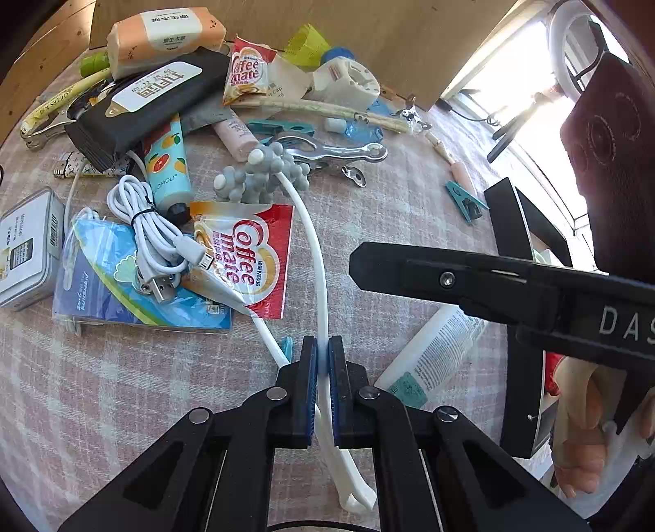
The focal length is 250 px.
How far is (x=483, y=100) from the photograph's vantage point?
36.3 cm

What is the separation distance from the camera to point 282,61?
0.500ft

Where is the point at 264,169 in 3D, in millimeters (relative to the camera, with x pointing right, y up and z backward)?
(-31, 56, -120)

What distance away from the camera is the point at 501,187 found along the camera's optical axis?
252 mm

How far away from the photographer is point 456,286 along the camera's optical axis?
61 mm

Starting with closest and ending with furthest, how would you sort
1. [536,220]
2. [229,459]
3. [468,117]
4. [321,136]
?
[229,459] → [321,136] → [536,220] → [468,117]

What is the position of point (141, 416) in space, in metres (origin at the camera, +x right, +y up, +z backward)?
(-0.100, -0.077, -0.095)

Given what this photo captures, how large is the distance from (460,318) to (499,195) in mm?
210

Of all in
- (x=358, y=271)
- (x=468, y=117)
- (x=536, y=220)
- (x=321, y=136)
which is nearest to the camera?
(x=358, y=271)

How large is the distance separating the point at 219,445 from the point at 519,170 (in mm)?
672

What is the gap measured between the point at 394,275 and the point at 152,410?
139mm

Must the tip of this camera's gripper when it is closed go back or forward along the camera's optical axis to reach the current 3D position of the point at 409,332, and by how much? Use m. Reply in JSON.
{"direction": "forward", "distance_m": 0.043}

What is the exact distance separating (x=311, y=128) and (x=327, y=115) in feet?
0.070

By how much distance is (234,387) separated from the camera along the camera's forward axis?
12.2cm

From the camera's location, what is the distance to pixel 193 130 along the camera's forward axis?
5.44 inches

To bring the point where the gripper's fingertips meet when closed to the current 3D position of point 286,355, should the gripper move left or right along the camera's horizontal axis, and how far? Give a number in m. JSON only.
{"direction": "left", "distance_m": 0.019}

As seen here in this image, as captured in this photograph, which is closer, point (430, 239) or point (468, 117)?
point (430, 239)

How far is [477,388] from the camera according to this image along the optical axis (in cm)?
18.9

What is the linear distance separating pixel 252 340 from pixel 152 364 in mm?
60

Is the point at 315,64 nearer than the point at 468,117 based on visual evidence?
Yes

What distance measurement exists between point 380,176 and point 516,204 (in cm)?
18.8

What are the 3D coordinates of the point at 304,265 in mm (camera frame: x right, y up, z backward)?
(-11, 7, -155)

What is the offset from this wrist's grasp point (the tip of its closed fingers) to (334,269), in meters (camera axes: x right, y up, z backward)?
(0.008, 0.039, -0.032)

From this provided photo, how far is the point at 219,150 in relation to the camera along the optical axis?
15.3 cm

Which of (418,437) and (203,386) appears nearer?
(418,437)

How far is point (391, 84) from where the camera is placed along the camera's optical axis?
25.3 centimetres

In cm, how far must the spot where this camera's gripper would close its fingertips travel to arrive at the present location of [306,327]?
1.9
